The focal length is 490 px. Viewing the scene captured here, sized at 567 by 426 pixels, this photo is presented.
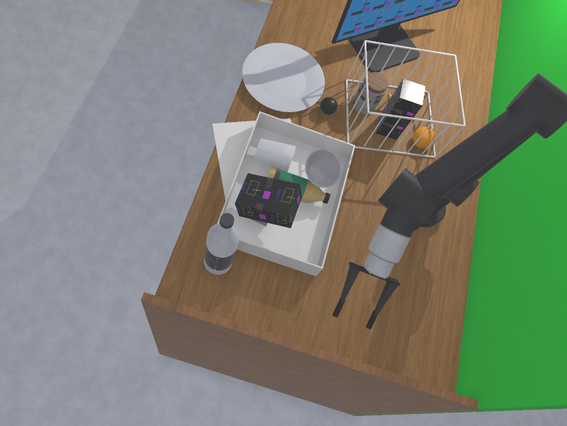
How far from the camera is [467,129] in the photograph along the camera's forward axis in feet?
5.46

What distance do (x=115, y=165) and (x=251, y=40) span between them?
1.05 m

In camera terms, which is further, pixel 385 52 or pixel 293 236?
pixel 385 52

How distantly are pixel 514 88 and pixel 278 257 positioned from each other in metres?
0.94

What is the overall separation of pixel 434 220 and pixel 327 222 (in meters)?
0.32

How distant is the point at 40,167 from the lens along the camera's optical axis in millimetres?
2246

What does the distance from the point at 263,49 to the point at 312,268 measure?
29.65 inches

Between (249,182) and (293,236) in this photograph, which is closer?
(249,182)

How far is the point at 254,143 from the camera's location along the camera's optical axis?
148.7 cm

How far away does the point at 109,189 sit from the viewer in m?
2.27

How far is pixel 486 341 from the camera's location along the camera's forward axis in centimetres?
124.6

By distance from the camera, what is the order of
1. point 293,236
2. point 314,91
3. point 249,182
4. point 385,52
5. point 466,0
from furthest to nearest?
point 466,0
point 385,52
point 314,91
point 293,236
point 249,182

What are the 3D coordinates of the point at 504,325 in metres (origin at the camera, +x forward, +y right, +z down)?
(1.190, 0.533, 0.270)

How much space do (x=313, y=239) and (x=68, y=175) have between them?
1.39 meters

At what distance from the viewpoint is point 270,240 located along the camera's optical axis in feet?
4.52

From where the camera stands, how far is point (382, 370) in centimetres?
117.9

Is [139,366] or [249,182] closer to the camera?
[249,182]

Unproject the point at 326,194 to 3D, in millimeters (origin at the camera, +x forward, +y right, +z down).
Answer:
(1411, 122, -54)

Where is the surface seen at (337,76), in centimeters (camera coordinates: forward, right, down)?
(164.9, 18.1, -45.5)

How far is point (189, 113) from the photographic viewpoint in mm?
2500

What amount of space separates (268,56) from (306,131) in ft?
1.08

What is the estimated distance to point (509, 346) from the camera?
114.2 cm

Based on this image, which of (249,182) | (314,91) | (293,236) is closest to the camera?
(249,182)
